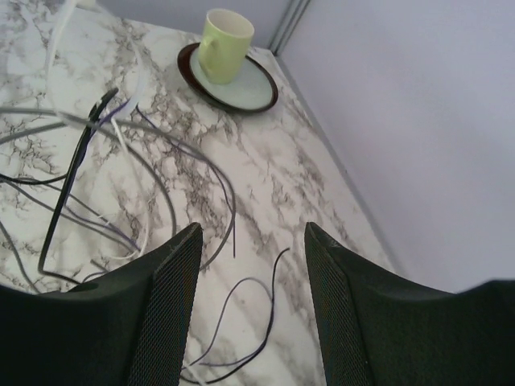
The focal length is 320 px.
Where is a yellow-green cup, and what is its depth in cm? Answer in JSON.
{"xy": [220, 42], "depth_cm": 50.8}
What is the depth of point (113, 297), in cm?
6.5
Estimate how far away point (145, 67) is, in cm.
55.9
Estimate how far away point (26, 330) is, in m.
0.043
